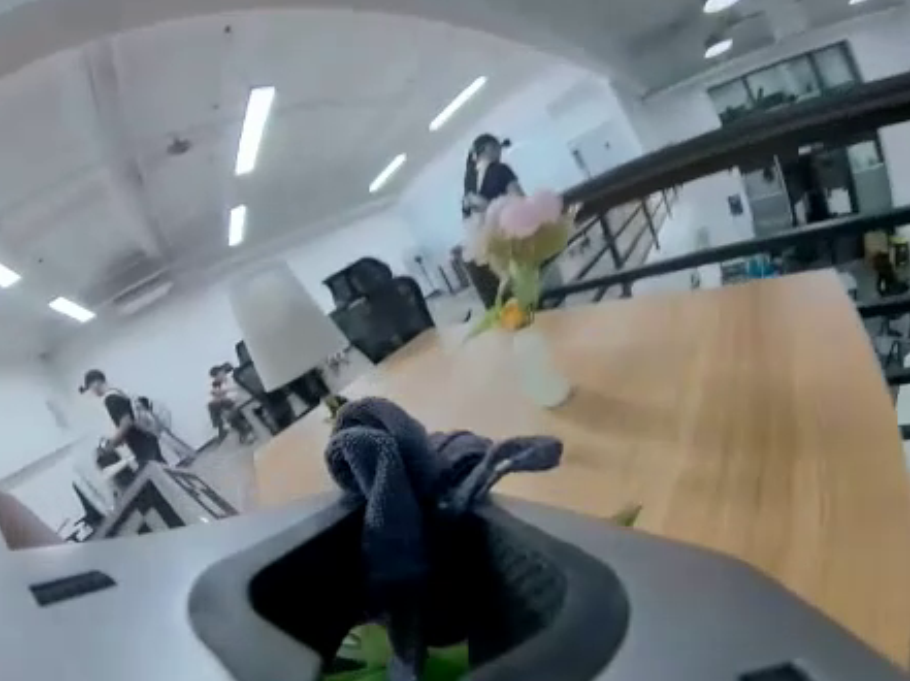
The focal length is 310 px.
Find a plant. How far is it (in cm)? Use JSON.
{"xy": [527, 230], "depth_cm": 32.1}
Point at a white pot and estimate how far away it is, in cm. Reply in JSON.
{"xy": [539, 378], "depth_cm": 40.3}
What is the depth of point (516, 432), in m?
0.404
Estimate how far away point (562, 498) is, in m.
0.272
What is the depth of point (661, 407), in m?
0.300
